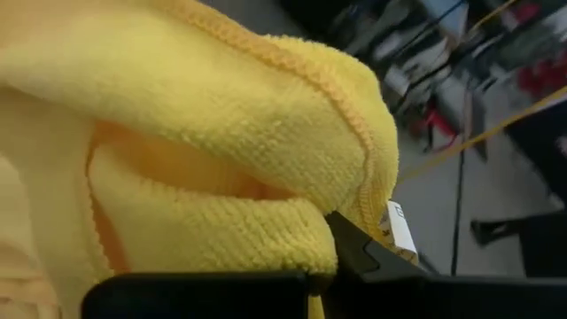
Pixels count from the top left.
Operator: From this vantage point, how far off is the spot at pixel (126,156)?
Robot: roughly 3.2 inches
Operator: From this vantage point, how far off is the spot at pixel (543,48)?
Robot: roughly 104.2 inches
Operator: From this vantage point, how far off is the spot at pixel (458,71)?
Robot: roughly 112.6 inches
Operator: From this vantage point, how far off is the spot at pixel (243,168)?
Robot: roughly 3.0 inches
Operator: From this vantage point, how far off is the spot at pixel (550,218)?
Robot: roughly 100.6 inches
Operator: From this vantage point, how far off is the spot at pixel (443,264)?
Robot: roughly 89.0 inches
